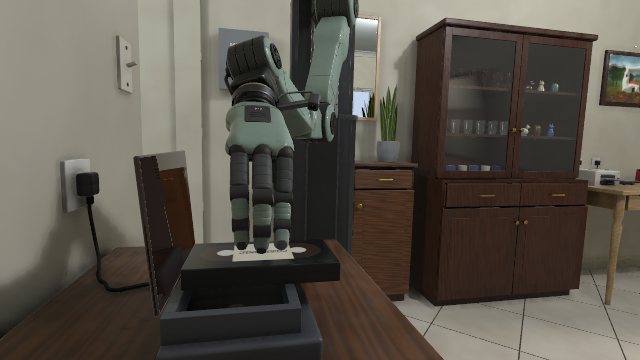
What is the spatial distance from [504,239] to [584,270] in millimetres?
1373

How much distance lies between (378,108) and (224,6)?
1193 millimetres

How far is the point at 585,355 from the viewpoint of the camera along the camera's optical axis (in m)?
1.684

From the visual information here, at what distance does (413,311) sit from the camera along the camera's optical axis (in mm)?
2090

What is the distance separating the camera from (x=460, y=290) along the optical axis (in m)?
2.127

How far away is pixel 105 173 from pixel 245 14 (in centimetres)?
174.9

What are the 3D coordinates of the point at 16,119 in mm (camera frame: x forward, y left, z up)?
(427, 389, 78)

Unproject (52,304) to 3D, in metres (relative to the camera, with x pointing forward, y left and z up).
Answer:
(0.458, 0.368, -0.171)

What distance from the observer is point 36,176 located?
0.468 metres

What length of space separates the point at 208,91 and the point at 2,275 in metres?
1.863

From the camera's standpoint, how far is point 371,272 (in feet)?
6.932

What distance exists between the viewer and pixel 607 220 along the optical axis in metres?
2.892

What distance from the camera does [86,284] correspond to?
0.524 meters

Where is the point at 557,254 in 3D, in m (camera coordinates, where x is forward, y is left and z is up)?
(2.252, -1.605, -0.503)

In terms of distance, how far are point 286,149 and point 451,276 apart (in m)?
2.018

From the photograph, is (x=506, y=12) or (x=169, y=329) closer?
(x=169, y=329)

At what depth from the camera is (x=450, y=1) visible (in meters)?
2.378

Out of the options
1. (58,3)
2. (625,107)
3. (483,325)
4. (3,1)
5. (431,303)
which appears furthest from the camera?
(625,107)

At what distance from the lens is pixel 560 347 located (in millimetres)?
1747

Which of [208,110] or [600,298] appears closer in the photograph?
[208,110]

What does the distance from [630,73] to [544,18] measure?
36.76 inches

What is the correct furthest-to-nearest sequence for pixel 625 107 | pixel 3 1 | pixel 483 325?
pixel 625 107, pixel 483 325, pixel 3 1

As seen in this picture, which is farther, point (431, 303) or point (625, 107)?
point (625, 107)
